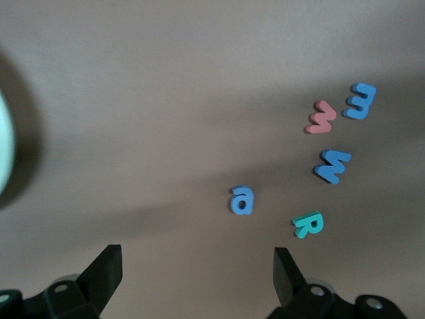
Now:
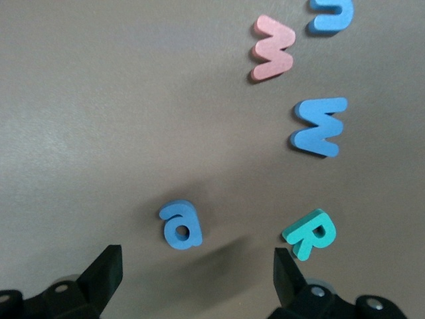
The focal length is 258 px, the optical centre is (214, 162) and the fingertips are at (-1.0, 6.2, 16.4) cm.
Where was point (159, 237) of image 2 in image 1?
[227, 204]
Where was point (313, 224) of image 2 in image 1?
[312, 218]
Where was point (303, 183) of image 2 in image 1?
[313, 194]
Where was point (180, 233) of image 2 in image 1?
[241, 204]
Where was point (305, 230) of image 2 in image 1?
[306, 221]
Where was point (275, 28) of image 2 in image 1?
[327, 108]
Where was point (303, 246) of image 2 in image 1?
[303, 230]
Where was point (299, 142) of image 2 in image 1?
[319, 171]
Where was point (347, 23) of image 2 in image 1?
[363, 117]
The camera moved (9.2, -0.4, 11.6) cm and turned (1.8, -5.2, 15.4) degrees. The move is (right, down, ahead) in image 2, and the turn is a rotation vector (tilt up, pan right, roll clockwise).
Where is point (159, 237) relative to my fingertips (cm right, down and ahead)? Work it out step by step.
Match in image 1: (227, 204)
Lens distortion: small
Without the rotation = (227, 204) rotated by (-1.8, 5.2, -15.4) degrees = (263, 205)
Disparity in x = 263 − 159 = 104 px
Pixels from centre = 263 − 214 = 49 px
Depth = (focal length × move right − pixels from centre × move ahead) ÷ disparity = (258 × 9.2 − 49 × 11.6) ÷ 104 = (2373.6 − 568.4) ÷ 104 = 1805.2 ÷ 104 = 17.4 cm
Right of the camera = (x − centre x) × depth ÷ focal length = (159 − 214) × 17.4 ÷ 258 = -3.7 cm
Down from the camera = (y − centre y) × depth ÷ focal length = (237 − 162) × 17.4 ÷ 258 = 5.1 cm
From the fingertips = (right, down, depth) − fingertips = (-3.7, 5.1, 17.4) − (-1.0, 6.2, 16.4) = (-2.7, -1.1, 1.0) cm
If I closed now, would that point be between the fingertips? maybe
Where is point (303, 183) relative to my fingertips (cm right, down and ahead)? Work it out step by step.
Match in image 1: (313, 194)
Lens distortion: small
Without the rotation = (313, 194) rotated by (-1.8, 5.2, -15.4) degrees = (347, 172)
Disparity in x = 347 − 303 = 44 px
Pixels from centre = 347 − 214 = 133 px
Depth = (focal length × move right − pixels from centre × move ahead) ÷ disparity = (258 × 9.2 − 133 × 11.6) ÷ 44 = (2373.6 − 1542.8) ÷ 44 = 830.8 ÷ 44 = 18.9 cm
Right of the camera = (x − centre x) × depth ÷ focal length = (303 − 214) × 18.9 ÷ 258 = 6.5 cm
Down from the camera = (y − centre y) × depth ÷ focal length = (183 − 162) × 18.9 ÷ 258 = 1.5 cm
From the fingertips = (right, down, depth) − fingertips = (6.5, 1.5, 18.9) − (-1.0, 6.2, 16.4) = (7.5, -4.7, 2.5) cm
If I closed now, would that point be between the fingertips? no
